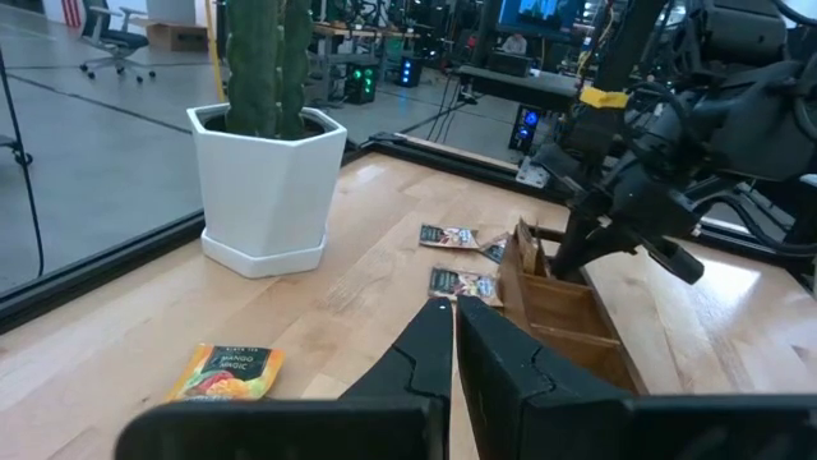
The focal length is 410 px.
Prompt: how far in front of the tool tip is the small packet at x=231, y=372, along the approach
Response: About 0.137 m along the axis.

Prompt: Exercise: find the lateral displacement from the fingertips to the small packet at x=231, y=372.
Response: Estimate: 0.135 m to the left.

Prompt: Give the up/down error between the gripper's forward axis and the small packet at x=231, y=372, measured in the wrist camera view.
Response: A correction of 0.131 m down.

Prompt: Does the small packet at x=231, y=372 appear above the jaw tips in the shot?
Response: No.

